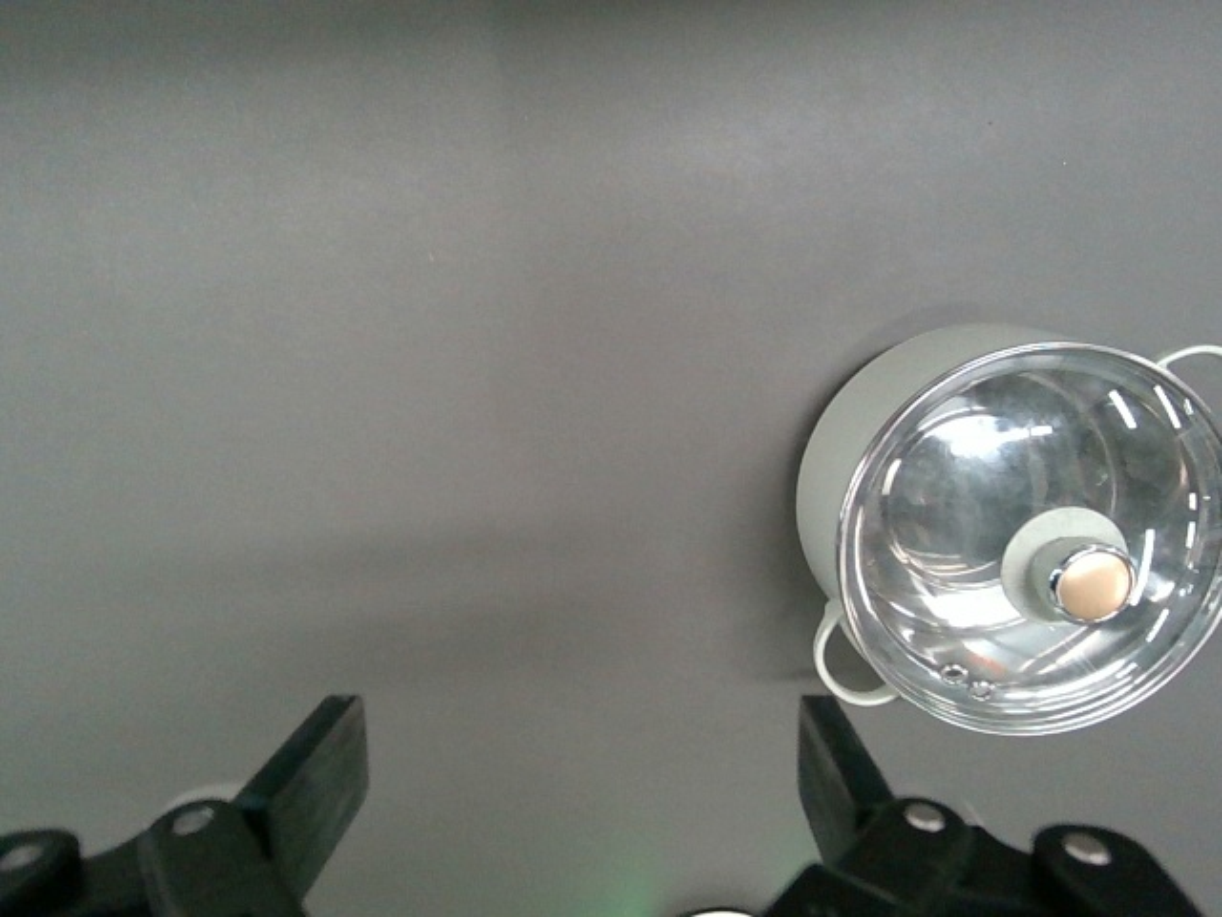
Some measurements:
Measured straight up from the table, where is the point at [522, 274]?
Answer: 0 mm
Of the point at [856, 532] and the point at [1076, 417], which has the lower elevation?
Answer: the point at [1076, 417]
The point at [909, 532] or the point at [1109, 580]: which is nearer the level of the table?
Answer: the point at [909, 532]
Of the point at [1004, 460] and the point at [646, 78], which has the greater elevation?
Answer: the point at [1004, 460]
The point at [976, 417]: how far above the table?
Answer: 45 mm
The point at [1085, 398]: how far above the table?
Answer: 67 mm
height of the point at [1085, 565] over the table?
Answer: 187 mm
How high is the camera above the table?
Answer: 551 mm
